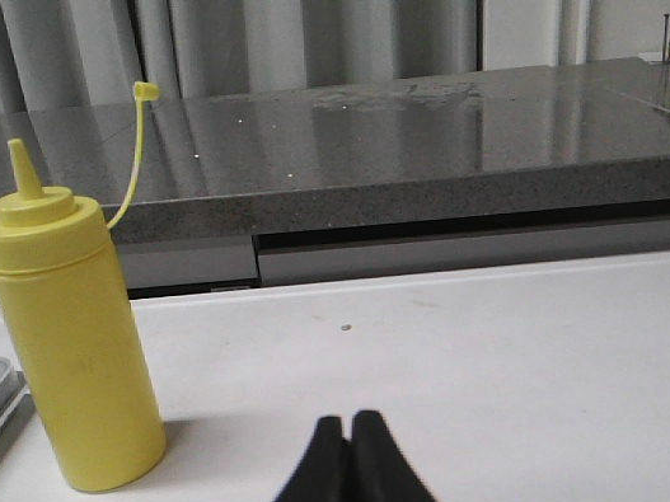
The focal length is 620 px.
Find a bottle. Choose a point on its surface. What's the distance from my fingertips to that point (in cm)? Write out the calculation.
Where the fingertips would meet: at (364, 462), depth ≈ 11.7 cm
Bottle: at (45, 244), depth ≈ 30.3 cm
Ahead = object depth - fingertip depth = 30.3 - 11.7 = 18.6 cm
Right of the fingertips ≈ -14.9 cm
Down from the fingertips ≈ -5.4 cm
Total distance = √(ahead² + right² + down²) = √(18.6² + (-14.9)² + (-5.4)²) = 24.4 cm
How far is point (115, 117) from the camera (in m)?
0.990
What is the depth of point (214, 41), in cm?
111.9
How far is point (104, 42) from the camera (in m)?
1.085
